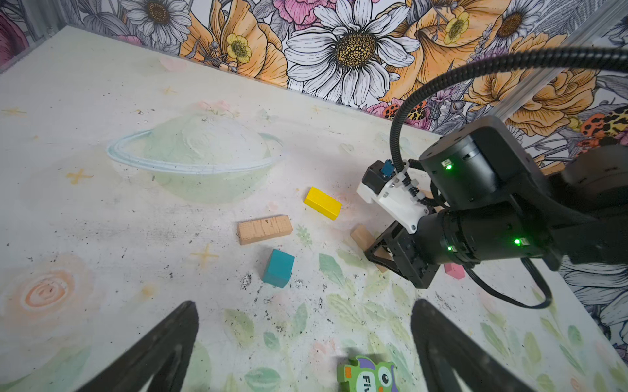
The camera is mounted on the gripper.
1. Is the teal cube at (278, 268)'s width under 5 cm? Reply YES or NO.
YES
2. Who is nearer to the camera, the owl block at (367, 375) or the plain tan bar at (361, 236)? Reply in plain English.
The owl block is nearer the lens.
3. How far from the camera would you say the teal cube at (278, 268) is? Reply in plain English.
The camera is 27 cm from the teal cube at (278, 268).
